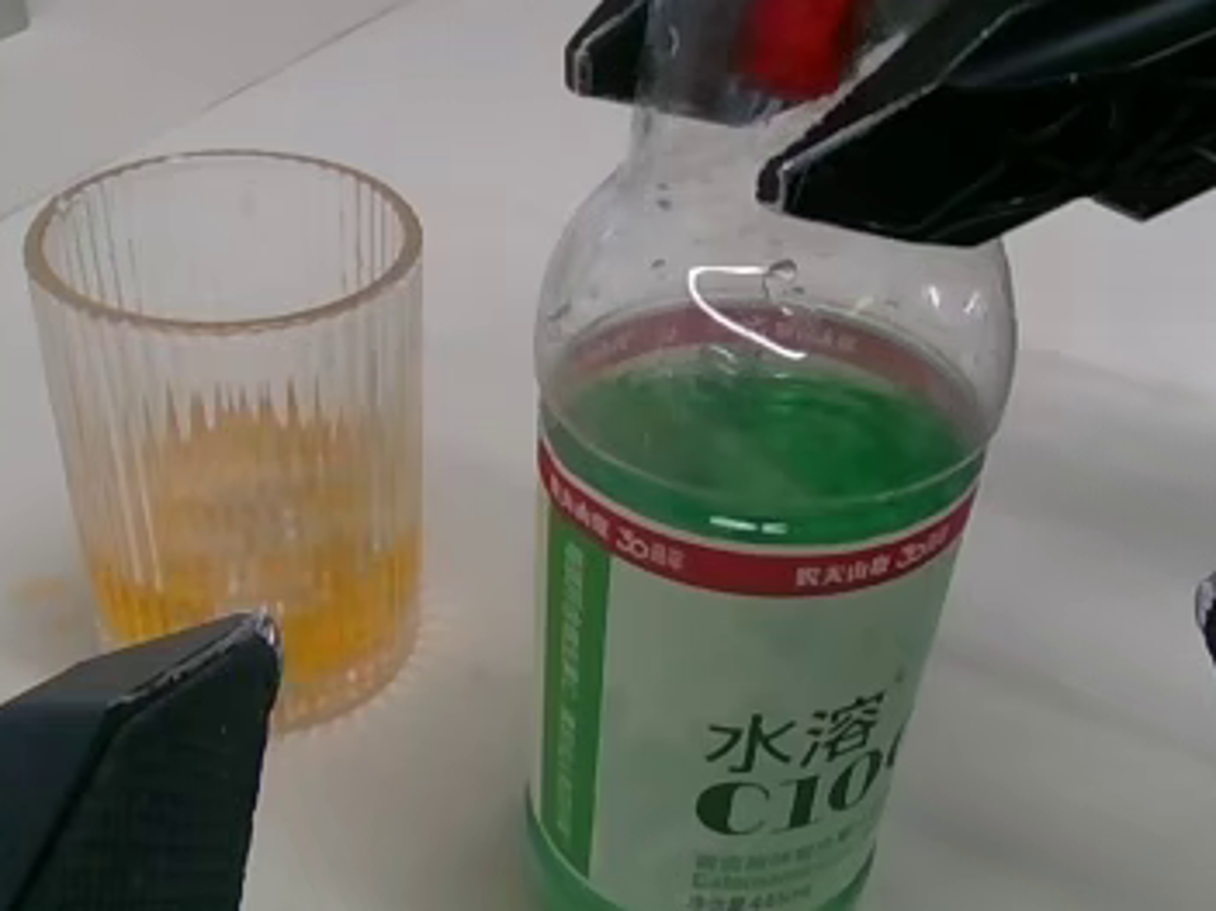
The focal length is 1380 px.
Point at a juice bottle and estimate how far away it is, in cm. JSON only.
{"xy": [774, 393], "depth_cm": 17.1}
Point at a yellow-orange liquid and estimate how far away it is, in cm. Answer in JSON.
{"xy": [275, 514], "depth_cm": 25.4}
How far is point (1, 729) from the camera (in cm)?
7.4
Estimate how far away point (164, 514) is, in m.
0.251
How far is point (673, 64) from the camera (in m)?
0.158
